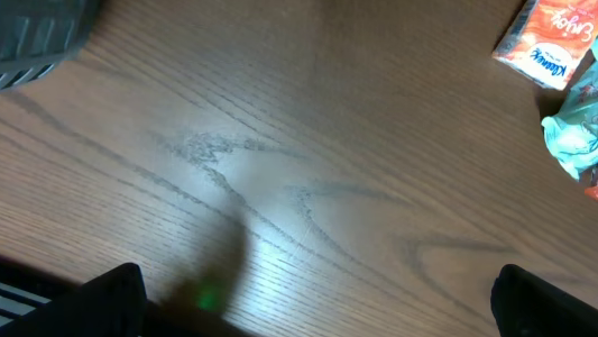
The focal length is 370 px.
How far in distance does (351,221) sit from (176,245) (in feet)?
0.525

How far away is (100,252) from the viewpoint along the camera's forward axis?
34.2 centimetres

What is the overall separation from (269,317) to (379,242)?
0.131m

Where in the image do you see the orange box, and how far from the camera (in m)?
(558, 21), 0.242 m

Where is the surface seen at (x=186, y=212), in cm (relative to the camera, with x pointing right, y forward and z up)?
(-9.8, 32.8, -3.9)

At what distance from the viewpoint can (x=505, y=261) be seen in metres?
0.336

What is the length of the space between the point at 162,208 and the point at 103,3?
16.9 centimetres

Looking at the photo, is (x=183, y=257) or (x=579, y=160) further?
(x=183, y=257)

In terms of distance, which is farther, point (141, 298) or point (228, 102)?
point (228, 102)

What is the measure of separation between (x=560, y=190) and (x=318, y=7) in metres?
0.265

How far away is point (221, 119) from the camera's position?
0.986 feet

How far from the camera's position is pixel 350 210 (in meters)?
0.324

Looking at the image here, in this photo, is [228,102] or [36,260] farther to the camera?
[36,260]

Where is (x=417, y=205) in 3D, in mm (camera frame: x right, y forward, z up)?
(106, 321, -32)

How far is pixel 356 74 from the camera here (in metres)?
0.286

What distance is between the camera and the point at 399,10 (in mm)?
270

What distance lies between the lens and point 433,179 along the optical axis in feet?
1.026

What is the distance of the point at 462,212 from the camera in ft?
1.057
